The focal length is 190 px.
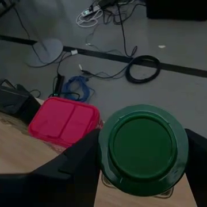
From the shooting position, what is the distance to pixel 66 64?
1784 millimetres

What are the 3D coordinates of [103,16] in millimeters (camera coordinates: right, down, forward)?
(8, -966, 2100)

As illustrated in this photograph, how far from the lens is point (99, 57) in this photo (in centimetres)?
173.8

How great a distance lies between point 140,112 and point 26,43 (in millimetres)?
2312

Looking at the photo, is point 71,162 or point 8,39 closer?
point 71,162

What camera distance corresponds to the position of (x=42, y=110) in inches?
7.85

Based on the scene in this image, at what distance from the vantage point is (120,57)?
5.486 ft

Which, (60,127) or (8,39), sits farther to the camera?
(8,39)

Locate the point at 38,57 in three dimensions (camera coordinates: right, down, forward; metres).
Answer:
(-0.631, -0.456, 1.921)

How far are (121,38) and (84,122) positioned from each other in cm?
177.6

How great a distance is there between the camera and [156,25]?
1817mm

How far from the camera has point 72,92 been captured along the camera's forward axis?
1.55m

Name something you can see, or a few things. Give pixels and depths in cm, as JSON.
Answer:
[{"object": "green-lidded jar", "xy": [142, 146], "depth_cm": 8.3}]

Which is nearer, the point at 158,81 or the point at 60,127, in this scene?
the point at 60,127

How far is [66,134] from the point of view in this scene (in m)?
0.18

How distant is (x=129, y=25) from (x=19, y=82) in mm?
1197

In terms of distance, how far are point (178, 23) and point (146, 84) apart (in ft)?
2.66

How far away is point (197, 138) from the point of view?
0.09m
